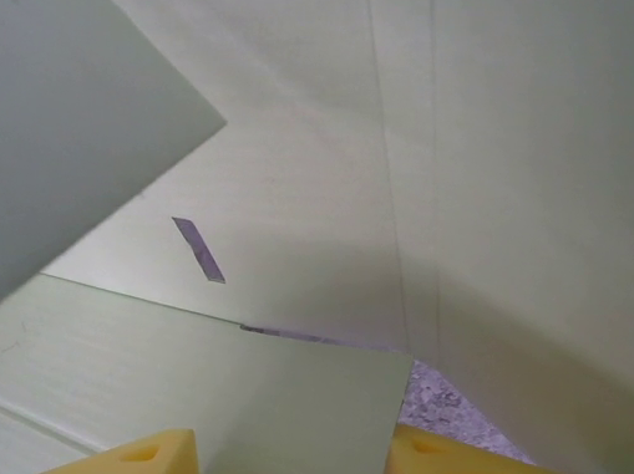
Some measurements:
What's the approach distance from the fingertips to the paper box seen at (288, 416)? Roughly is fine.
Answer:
0.01 meters
